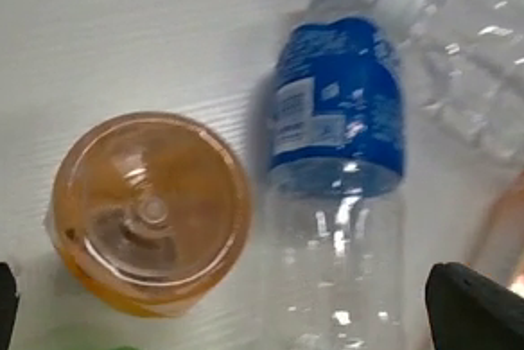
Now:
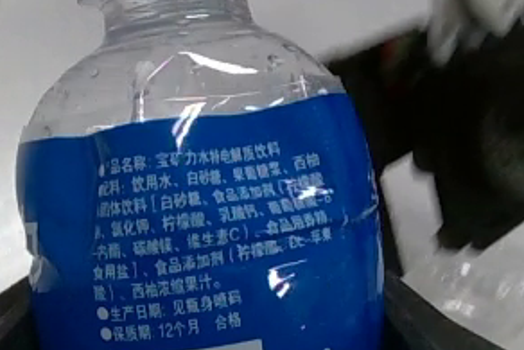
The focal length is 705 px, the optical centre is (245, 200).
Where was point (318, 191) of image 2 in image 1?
moved
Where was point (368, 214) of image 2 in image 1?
moved
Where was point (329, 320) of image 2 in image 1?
moved
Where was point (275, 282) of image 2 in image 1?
moved
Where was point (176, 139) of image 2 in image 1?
moved
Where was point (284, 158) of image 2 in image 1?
moved
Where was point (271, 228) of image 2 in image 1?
moved
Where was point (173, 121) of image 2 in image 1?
moved
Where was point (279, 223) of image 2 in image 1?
moved
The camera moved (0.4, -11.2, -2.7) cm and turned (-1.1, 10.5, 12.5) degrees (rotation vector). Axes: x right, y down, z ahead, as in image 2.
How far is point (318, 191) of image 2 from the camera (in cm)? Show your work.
Same point in image 1: it moved, so can't triangulate
Estimated depth ≈ 9.9 cm
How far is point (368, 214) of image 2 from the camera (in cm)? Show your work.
Same point in image 1: it moved, so can't triangulate
Estimated depth ≈ 10.8 cm
